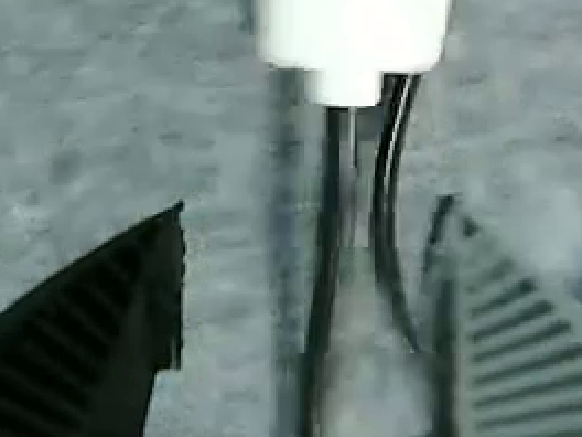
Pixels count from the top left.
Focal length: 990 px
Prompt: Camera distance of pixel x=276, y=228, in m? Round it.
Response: 0.19 meters

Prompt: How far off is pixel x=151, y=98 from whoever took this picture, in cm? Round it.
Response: 18 centimeters

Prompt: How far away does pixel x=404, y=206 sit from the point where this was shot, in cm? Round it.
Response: 19 centimeters

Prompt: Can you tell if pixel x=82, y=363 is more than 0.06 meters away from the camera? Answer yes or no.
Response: yes

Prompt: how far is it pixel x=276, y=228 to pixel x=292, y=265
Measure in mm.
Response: 9 millimeters

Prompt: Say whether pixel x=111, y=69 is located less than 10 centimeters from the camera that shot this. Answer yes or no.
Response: no

